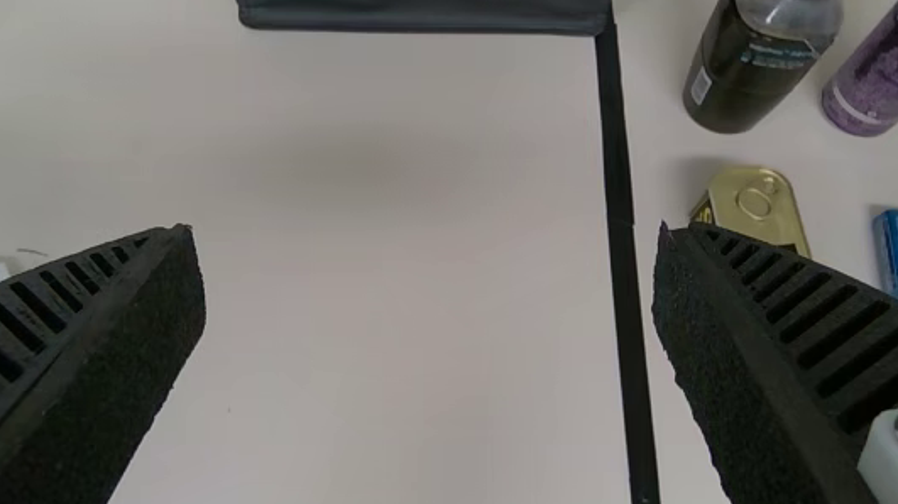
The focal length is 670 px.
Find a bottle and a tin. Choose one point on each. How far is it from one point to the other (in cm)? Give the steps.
Bottle: at (777, 16), depth ≈ 39.5 cm
Tin: at (751, 202), depth ≈ 43.1 cm
Gap across the image ≈ 11.1 cm
Depth gap = 43.1 − 39.5 = 3.6 cm
Distance = √(gap across the image² + depth gap²) = √(11.1² + 3.6²) = 11.7 cm
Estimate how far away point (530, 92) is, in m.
0.518
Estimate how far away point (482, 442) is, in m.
0.411
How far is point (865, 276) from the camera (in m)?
0.460
